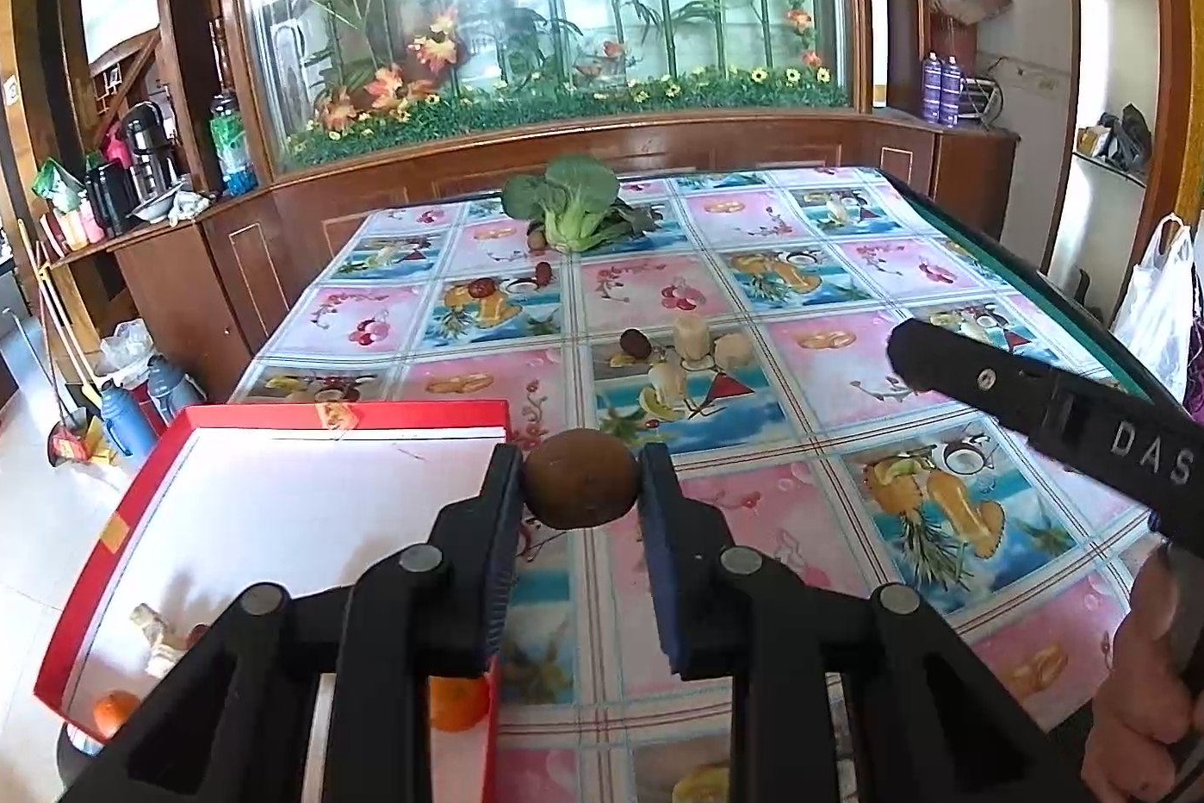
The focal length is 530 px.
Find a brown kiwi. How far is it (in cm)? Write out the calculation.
Location: (580, 480)
Edges: (574, 429), (585, 528)
Size in the image = √((585 − 574)² + (528 − 429)²) = 100 px
Actual size ≈ 2.2 cm
Distance = focal length × actual size / size in the image = 530 × 2.2 / 100 = 11.7 cm
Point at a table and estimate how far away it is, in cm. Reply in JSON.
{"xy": [840, 295], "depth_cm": 45.0}
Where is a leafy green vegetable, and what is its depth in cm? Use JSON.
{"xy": [574, 204], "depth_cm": 55.1}
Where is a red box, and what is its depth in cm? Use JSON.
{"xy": [152, 484], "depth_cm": 26.8}
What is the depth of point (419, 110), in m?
1.329
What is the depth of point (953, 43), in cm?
118.1
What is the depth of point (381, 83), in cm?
127.0
